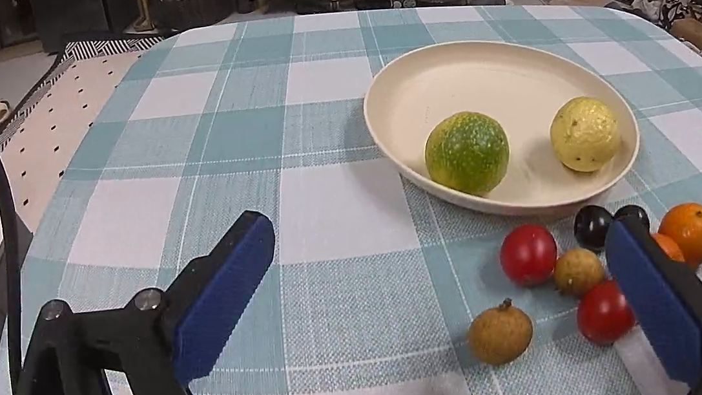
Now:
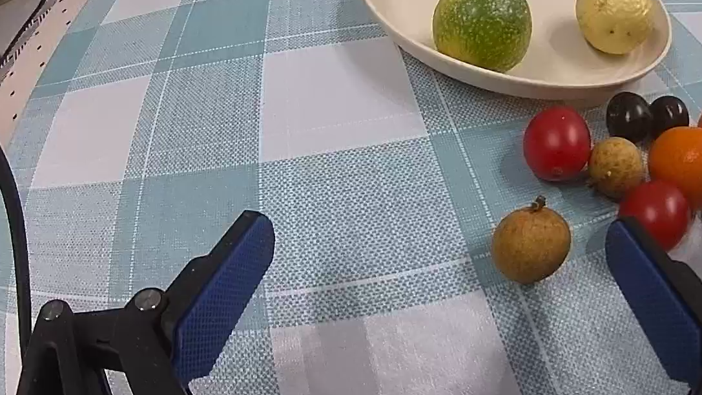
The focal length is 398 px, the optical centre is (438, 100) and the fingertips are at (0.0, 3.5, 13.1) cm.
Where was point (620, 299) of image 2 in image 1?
[579, 376]
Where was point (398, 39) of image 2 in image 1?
[396, 165]
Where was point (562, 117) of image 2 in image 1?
[532, 234]
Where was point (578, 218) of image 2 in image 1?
[545, 313]
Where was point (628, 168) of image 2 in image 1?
[587, 276]
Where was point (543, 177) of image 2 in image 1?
[516, 281]
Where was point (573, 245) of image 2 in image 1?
[538, 335]
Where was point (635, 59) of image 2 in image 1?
[604, 173]
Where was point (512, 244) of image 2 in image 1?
[482, 335]
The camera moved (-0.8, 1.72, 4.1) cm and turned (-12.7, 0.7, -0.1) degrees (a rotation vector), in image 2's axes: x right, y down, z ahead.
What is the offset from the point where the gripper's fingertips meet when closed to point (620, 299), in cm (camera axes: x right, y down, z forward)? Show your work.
Match in image 1: (579, 376)
Lens distortion: noticeable, but triangulation still works here
With the camera's turn undone = (579, 376) rotated by (12.7, -0.7, 0.1) degrees = (558, 261)
Shift in x = 558 - 620 = -62 px
Pixels from centre = 558 - 438 = 120 px
Depth = (focal length * move right - pixels from centre * move ahead) / shift = (398 * (-0.8) - 120 * 4.1) / (-62) = (-318.4 - 492) / (-62) = -810.4 / (-62) = 13.1 cm
Right of the camera ~ 7.2 cm
Down from the camera ~ 7.9 cm
Offset = (right, down, depth) - fingertips = (7.2, 7.9, 13.1) - (0.0, 3.5, 13.1) = (7.2, 4.4, 0.0) cm
Would closing now pinch that exact spot? no
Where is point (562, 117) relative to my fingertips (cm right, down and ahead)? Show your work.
Match in image 1: (532, 234)
Lens distortion: small
With the camera's turn undone = (532, 234) rotated by (12.7, -0.7, 0.1) degrees = (522, 141)
Shift in x = 522 - 562 = -40 px
Pixels from centre = 522 - 438 = 84 px
Depth = (focal length * move right - pixels from centre * move ahead) / shift = (398 * (-0.8) - 84 * 4.1) / (-40) = (-318.4 - 344.4) / (-40) = -662.8 / (-40) = 16.6 cm
Right of the camera = (x - centre x) * depth / focal length = (562 - 438) * 16.6 / 398 = 5.2 cm
Down from the camera = (y - centre y) * depth / focal length = (117 - 100) * 16.6 / 398 = 0.7 cm
Offset = (right, down, depth) - fingertips = (5.2, 0.7, 16.6) - (0.0, 3.5, 13.1) = (5.2, -2.8, 3.5) cm
Would closing now pinch that exact spot? no
